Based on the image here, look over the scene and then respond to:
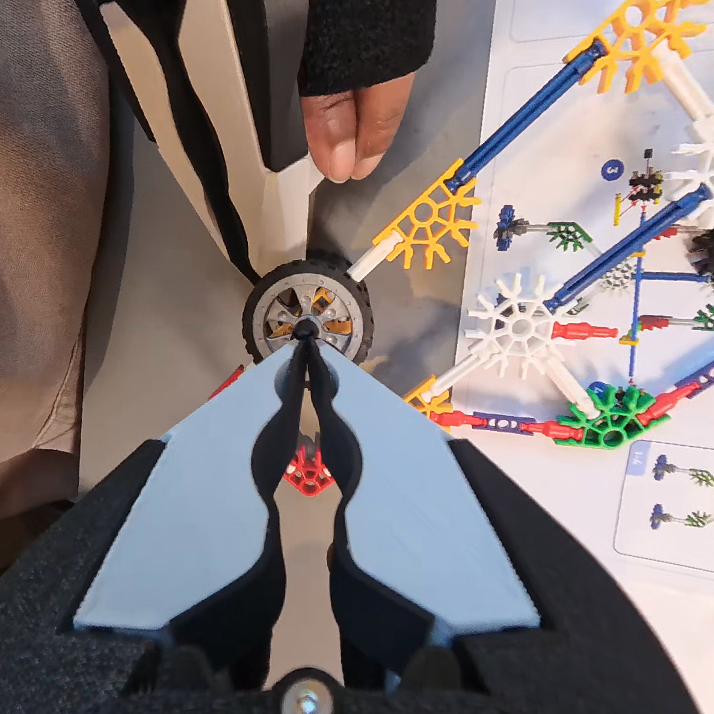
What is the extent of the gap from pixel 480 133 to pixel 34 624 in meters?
0.198

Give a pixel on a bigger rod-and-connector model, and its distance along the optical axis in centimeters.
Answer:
[520,328], 18.5 centimeters

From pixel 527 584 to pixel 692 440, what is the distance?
5.88 inches

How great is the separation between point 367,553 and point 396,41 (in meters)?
0.125

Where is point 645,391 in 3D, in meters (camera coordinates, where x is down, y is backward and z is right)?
(0.014, -0.186, 0.103)

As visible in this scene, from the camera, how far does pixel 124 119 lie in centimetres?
22.7

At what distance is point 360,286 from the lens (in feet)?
0.550

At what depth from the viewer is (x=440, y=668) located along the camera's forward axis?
0.056 m

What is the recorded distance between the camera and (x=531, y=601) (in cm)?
6.6

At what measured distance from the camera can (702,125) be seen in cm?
16.0

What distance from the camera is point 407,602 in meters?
0.065

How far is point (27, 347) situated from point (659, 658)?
0.243 metres

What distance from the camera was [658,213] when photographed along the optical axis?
167 millimetres

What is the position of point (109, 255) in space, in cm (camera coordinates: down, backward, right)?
(-4.9, -23.5, -12.5)

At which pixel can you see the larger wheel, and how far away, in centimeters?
[285,316], 16.8 centimeters

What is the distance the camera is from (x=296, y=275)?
0.527 ft
